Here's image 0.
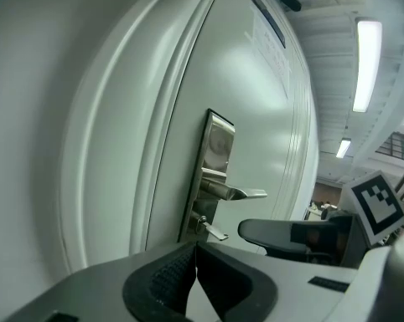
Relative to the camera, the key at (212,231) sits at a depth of 21.0 centimetres.
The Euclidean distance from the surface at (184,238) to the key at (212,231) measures 5.3 centimetres.
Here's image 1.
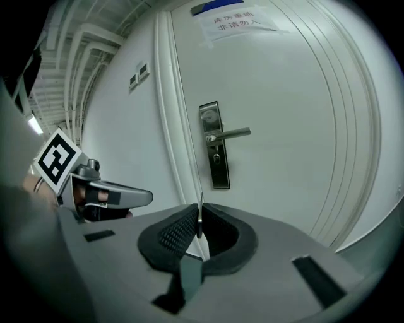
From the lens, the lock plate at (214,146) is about 33.7 centimetres away.
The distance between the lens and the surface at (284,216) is 29.3 centimetres.
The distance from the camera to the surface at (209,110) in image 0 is 21.2 centimetres.
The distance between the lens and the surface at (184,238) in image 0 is 19.7 centimetres.
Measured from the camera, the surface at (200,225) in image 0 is 21.4 centimetres away.
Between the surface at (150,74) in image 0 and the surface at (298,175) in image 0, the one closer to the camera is the surface at (150,74) in image 0.
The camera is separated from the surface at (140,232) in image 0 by 15.0 centimetres.
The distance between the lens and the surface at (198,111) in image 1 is 34.0 centimetres.
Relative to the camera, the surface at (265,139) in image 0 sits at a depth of 36.6 centimetres.
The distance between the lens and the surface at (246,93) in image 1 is 26.1 centimetres.
